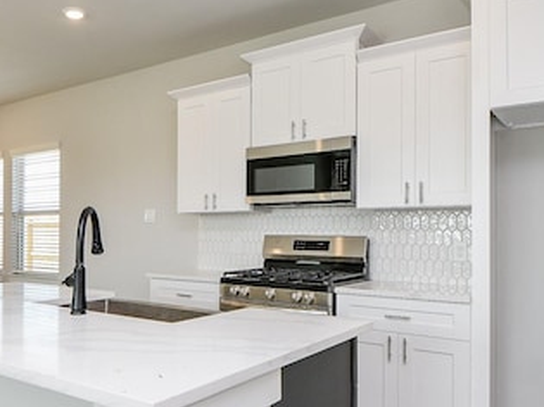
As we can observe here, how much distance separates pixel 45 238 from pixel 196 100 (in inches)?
101

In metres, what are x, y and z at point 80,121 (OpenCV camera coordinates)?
(-1.89, -0.81, 5.17)

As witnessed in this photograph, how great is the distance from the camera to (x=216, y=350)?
1226 mm

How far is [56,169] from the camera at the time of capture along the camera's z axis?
5409mm

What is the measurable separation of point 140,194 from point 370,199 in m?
2.19

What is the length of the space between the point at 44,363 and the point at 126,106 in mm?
4079

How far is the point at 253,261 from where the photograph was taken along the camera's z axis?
403 cm

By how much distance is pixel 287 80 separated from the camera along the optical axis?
360 cm

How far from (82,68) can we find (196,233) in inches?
70.9

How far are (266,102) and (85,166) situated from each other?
228 centimetres

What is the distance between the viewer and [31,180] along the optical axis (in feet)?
18.4

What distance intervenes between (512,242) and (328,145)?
1148mm

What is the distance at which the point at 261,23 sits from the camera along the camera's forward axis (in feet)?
12.8

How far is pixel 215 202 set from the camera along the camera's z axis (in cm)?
391

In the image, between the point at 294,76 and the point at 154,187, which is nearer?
the point at 294,76

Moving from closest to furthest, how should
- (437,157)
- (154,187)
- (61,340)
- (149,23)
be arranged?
(61,340) < (437,157) < (149,23) < (154,187)

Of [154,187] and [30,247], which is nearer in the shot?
[154,187]

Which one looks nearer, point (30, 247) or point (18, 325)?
point (18, 325)

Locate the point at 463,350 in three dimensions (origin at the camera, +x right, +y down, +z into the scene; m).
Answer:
(0.92, 0.73, 2.80)

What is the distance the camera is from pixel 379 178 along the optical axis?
3.32m

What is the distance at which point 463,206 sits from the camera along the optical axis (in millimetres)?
3101

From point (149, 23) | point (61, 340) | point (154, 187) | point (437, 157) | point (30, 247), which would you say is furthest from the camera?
point (30, 247)

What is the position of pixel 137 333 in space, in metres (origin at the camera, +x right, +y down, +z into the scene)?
(-0.37, 0.36, 1.42)
